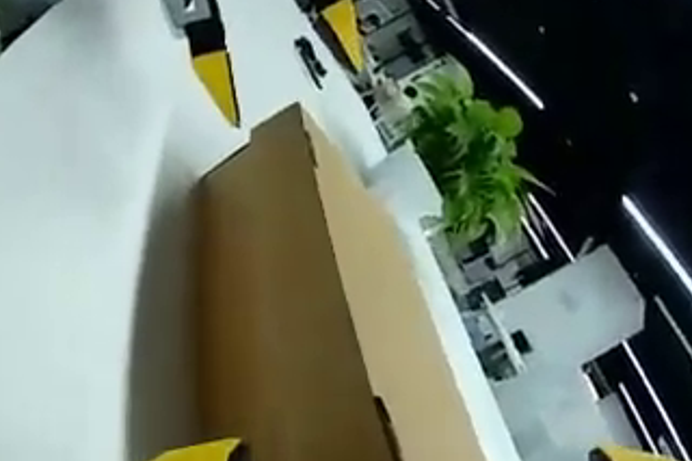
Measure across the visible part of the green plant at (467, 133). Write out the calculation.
Actual size ~ 35.6 cm
Opposite edges: (443, 75), (509, 235)
Apparent size = sqrt((509 - 443)**2 + (235 - 75)**2) = 173 px
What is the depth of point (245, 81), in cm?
53.0
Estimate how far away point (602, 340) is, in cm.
501.1
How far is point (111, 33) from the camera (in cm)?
26.1
